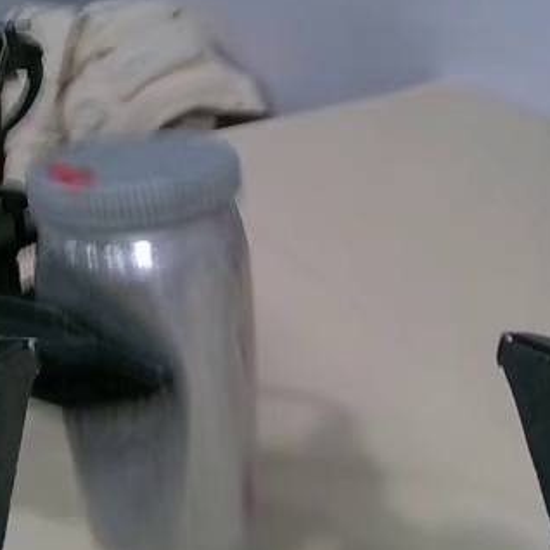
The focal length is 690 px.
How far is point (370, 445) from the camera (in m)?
0.33
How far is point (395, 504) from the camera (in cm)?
29.8
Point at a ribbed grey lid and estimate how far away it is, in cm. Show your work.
Position in the image: (121, 184)
Opposite edges: (28, 193), (239, 171)
Size in the image = √((239 − 28)² + (193 − 171)²) = 212 px
True size ≈ 5.2 cm
Distance = focal length × true size / size in the image = 690 × 5.2 / 212 = 16.9 cm
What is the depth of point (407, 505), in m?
0.30
